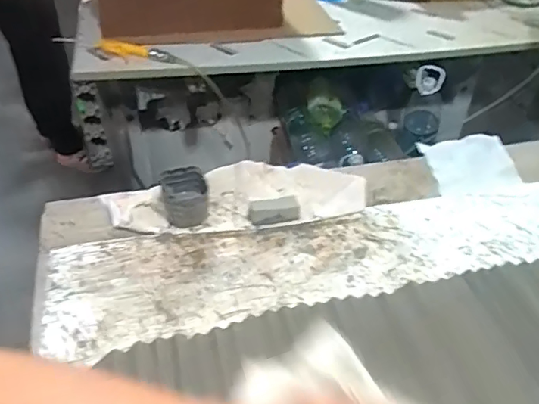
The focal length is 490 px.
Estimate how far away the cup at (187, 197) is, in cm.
69.5
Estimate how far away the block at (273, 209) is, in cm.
70.5
